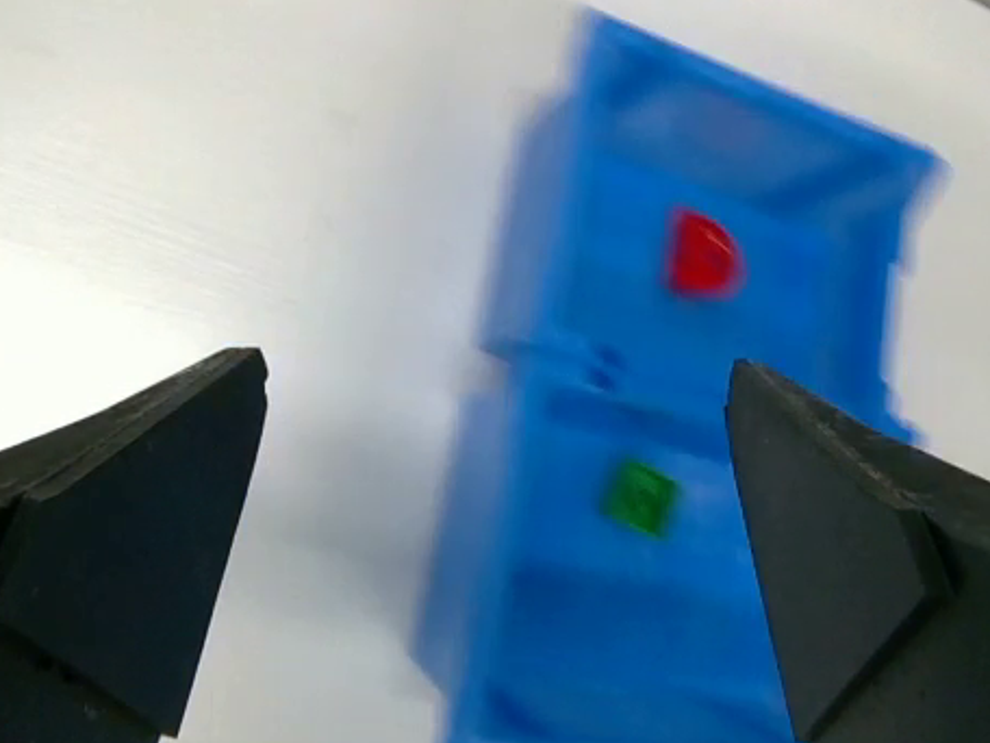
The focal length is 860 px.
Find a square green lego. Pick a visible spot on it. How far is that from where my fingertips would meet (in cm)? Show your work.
Where the fingertips would meet: pixel (490, 374), depth: about 14.9 cm
Square green lego: pixel (643, 498), depth: about 44.3 cm
Ahead = object depth - fingertip depth = 44.3 - 14.9 = 29.4 cm
Right of the fingertips: about 6.8 cm
Down from the fingertips: about 9.7 cm
Total distance = sqrt(ahead^2 + right^2 + down^2) = sqrt(29.4^2 + 6.8^2 + 9.7^2) = 31.7 cm
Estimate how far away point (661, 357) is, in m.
0.480
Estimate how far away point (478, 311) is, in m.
0.447
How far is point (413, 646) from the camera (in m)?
0.401
